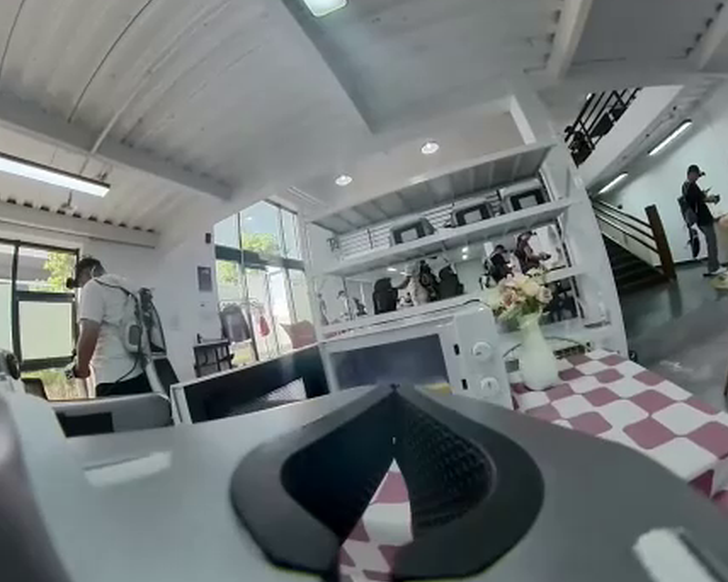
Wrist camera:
- Can you tell me whether point (497, 422) or point (184, 296) is closer to the camera?
- Point (497, 422) is closest.
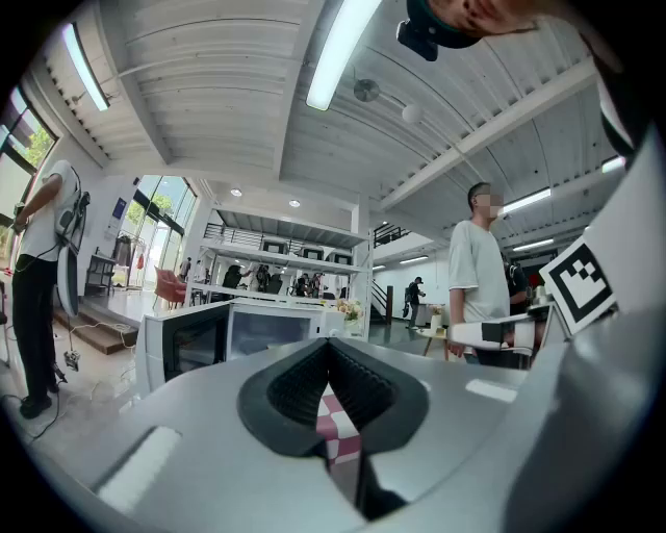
- Can you tell me whether point (196, 334) or point (403, 196) is closer to the camera?
- Point (196, 334) is closest.
